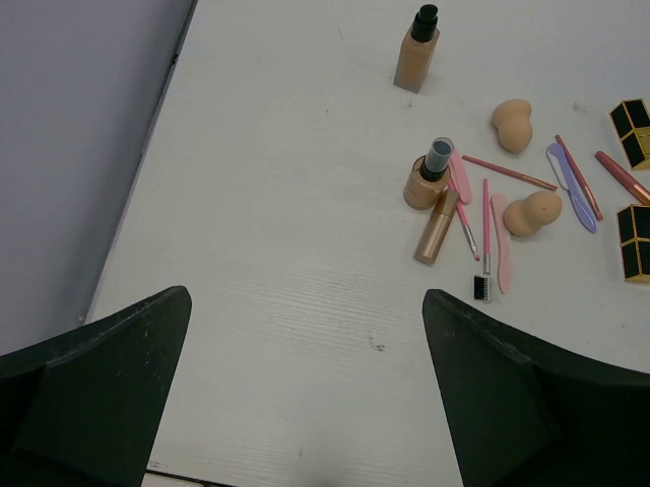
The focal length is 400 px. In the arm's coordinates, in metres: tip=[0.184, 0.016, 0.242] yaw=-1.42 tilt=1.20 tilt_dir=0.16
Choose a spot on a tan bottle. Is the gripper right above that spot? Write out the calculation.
Tan bottle: at (418, 45)
Where the gripper would land: (322, 346)
Offset right in the image ~ 0.098 m
Offset up in the image ~ 0.291 m
Image right, in the arm's axes = (cos(yaw), sin(yaw)) = (cos(-1.42), sin(-1.42)) = (0.150, -0.989)
Image up, in the arm's axes = (-sin(yaw), cos(yaw)) = (0.989, 0.150)
Move = offset right * image right + offset up * image up = 0.098 * (0.150, -0.989) + 0.291 * (0.989, 0.150) = (0.302, -0.053) m
New position = tip + move = (0.184, 0.016) + (0.302, -0.053) = (0.486, -0.037) m
Length of the move = sqrt(0.302**2 + (-0.053)**2) = 0.307 m
Lined up (within 0.02 m)? 0.307 >= 0.02, so no
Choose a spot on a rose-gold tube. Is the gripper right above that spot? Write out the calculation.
Rose-gold tube: at (439, 223)
Where the gripper would land: (322, 346)
Offset right in the image ~ 0.115 m
Offset up in the image ~ 0.117 m
Image right, in the arm's axes = (cos(yaw), sin(yaw)) = (cos(-1.42), sin(-1.42)) = (0.150, -0.989)
Image up, in the arm's axes = (-sin(yaw), cos(yaw)) = (0.989, 0.150)
Move = offset right * image right + offset up * image up = 0.115 * (0.150, -0.989) + 0.117 * (0.989, 0.150) = (0.133, -0.096) m
New position = tip + move = (0.184, 0.016) + (0.133, -0.096) = (0.317, -0.080) m
Length of the move = sqrt(0.133**2 + (-0.096)**2) = 0.164 m
Lined up (within 0.02 m)? 0.164 >= 0.02, so no
